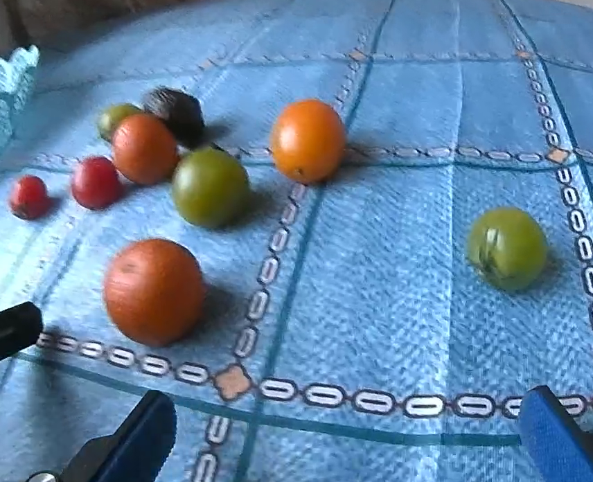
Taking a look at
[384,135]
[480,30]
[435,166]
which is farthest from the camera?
[480,30]

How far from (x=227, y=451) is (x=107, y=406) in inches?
2.02

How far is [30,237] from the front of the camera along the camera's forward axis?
217 mm

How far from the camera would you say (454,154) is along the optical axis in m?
0.198

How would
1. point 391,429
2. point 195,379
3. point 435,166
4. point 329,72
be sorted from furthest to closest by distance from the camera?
1. point 329,72
2. point 435,166
3. point 195,379
4. point 391,429

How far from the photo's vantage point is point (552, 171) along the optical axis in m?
0.180

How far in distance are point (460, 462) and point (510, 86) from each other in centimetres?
23.4

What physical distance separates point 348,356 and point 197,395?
2.10 inches

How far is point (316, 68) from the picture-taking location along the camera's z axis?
0.979 feet

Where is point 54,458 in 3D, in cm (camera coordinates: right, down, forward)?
(-9.2, 7.6, 12.4)

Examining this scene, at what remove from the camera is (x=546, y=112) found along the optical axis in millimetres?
214

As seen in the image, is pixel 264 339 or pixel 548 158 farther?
pixel 548 158

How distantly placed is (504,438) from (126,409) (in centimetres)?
12.7

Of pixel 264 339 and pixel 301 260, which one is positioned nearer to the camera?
pixel 264 339

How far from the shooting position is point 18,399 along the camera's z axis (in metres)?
0.143

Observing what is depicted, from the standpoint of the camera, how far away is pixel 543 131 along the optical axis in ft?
0.664

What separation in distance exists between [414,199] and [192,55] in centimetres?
27.6

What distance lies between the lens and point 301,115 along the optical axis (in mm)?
191

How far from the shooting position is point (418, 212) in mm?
178

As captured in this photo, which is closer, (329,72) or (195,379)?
(195,379)

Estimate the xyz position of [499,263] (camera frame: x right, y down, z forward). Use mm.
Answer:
(67, 7, 130)

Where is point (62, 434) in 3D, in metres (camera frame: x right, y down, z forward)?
(-0.090, 0.069, 0.131)

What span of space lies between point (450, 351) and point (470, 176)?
3.66 inches
